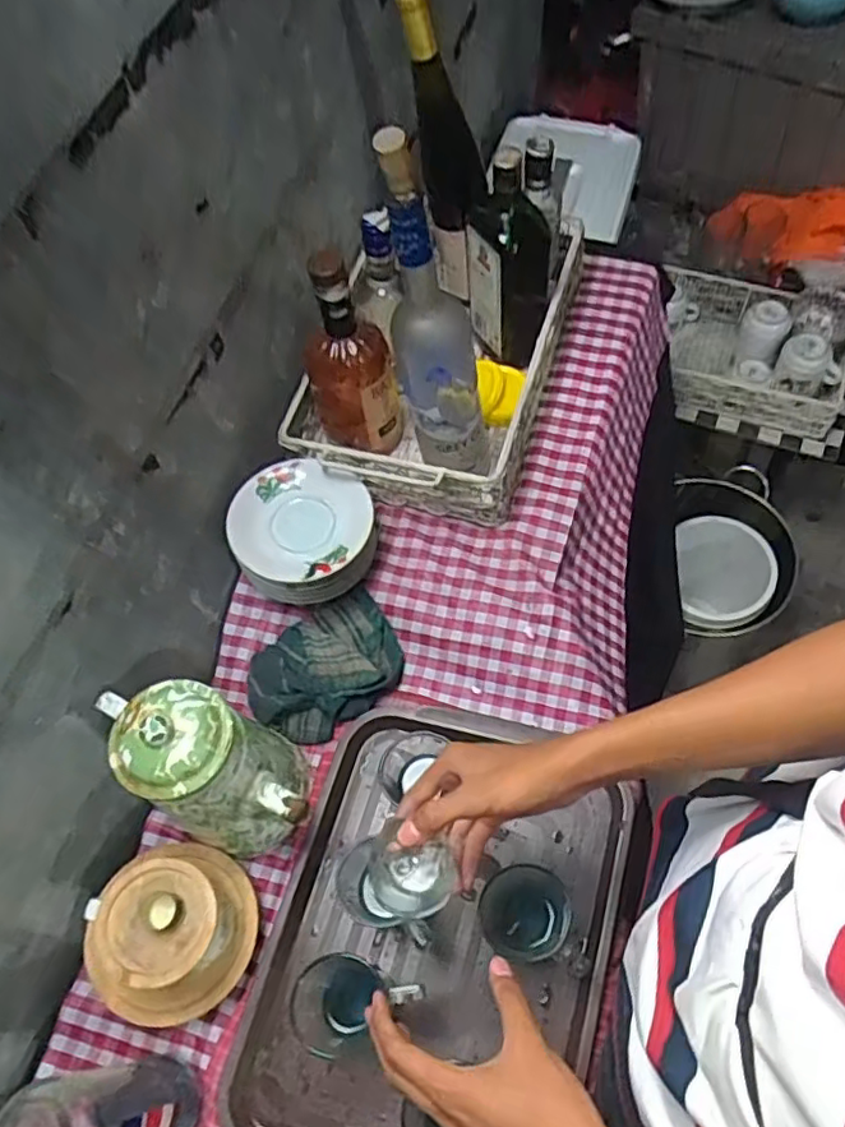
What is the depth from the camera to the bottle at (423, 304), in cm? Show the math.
Edges: (403, 133), (449, 470)
Actual span across the view ≈ 31.4 cm
Span in the image = √((449 - 403)² + (470 - 133)²) = 340 px
Focal length ≈ 720 px
Depth = focal length × actual span / span in the image = 720 × 31.4 / 340 = 66.5 cm
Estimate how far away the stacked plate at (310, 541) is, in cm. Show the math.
Edges: (225, 532), (377, 532)
Actual span across the view ≈ 16.3 cm
Span in the image = 377 - 225 = 152 px
Depth = focal length × actual span / span in the image = 720 × 16.3 / 152 = 77.2 cm
